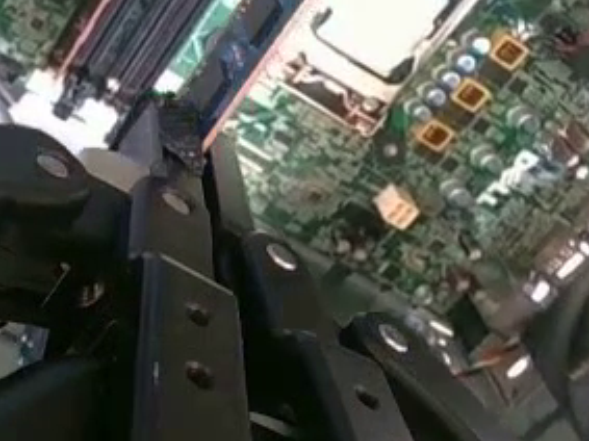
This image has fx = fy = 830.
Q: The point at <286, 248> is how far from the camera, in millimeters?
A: Maybe 133 mm.
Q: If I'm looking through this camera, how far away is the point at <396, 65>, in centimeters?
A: Approximately 28.6 cm.
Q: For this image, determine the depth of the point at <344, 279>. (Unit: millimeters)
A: The depth is 345 mm.
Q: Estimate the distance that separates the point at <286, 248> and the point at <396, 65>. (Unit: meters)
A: Around 0.167 m.
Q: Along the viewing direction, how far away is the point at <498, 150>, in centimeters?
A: 32.0 cm from the camera.
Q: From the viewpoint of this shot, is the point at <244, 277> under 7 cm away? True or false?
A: False
